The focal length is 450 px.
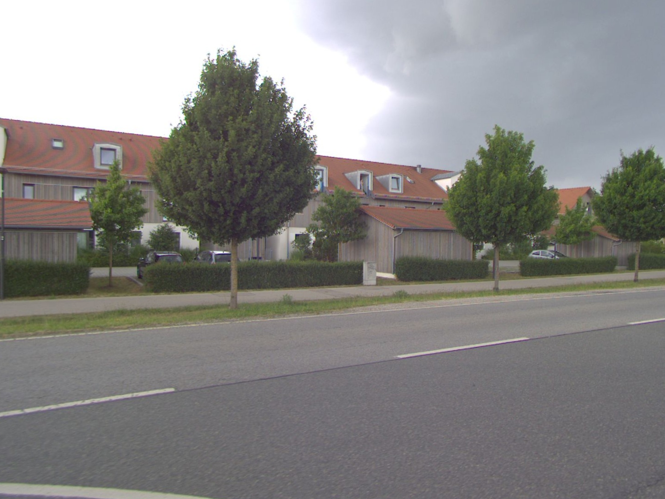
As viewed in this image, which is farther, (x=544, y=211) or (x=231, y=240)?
(x=544, y=211)

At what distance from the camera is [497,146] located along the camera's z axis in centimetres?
1917

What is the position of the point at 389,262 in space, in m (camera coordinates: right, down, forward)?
(3.22, 0.68, 26.03)

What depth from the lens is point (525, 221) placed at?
18449mm

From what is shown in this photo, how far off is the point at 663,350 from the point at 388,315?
4.58m

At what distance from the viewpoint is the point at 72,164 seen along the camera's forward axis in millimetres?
29518

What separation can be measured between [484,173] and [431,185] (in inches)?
1192

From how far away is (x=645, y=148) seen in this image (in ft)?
85.2

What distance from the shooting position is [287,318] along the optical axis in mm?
9048

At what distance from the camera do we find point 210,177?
1134 centimetres

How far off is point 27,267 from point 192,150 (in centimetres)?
873

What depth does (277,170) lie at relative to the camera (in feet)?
38.5

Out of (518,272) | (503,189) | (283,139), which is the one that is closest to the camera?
(283,139)

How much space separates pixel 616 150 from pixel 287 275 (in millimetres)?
20269

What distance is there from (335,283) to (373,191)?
75.0 ft

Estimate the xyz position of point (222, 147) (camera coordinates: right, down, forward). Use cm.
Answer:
(-278, -246, 1129)

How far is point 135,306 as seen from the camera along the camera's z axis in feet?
43.3

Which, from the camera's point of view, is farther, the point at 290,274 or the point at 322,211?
the point at 322,211

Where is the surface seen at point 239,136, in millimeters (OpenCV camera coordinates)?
(-2453, -2873, 11856)

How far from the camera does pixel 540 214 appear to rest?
62.6 ft

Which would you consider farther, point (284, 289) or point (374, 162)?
point (374, 162)

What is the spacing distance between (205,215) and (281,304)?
322 centimetres

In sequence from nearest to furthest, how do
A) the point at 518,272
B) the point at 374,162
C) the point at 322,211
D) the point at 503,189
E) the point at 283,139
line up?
the point at 283,139
the point at 503,189
the point at 322,211
the point at 518,272
the point at 374,162
